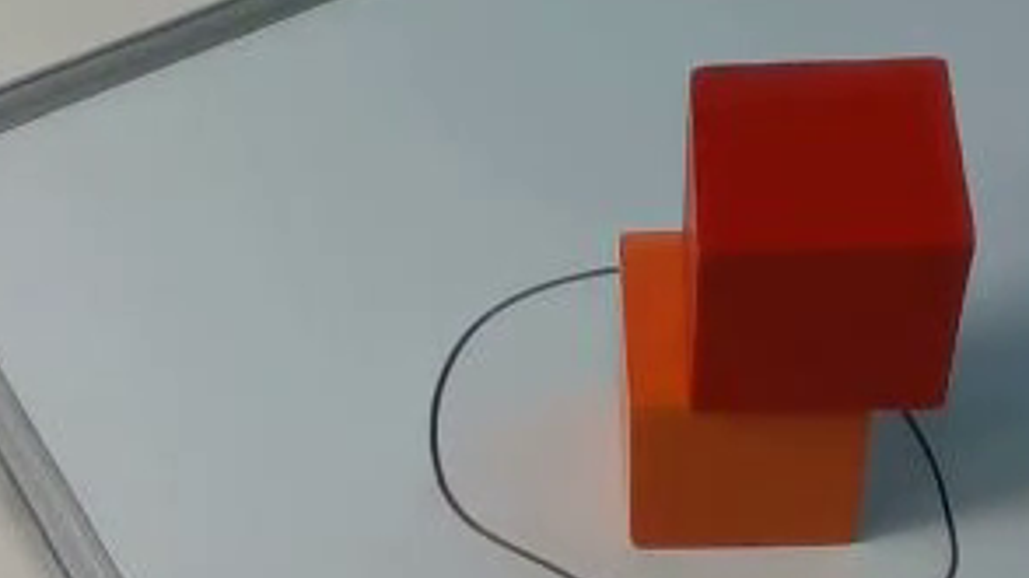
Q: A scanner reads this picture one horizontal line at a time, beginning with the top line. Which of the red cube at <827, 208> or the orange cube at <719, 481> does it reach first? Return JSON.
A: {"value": "the red cube"}
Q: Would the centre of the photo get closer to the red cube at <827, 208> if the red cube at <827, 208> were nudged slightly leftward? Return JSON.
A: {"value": "yes"}
